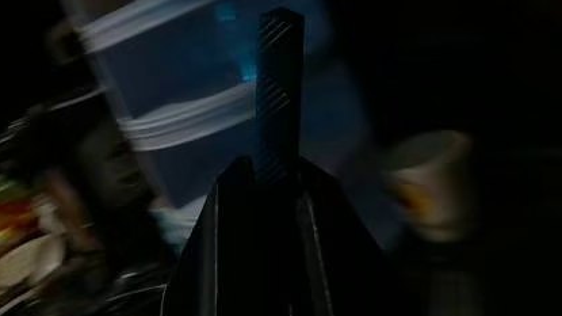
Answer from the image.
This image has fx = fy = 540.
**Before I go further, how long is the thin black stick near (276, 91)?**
I make the thin black stick near (276, 91) about 3.1cm.

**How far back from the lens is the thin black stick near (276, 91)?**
Roughly 9.4cm.

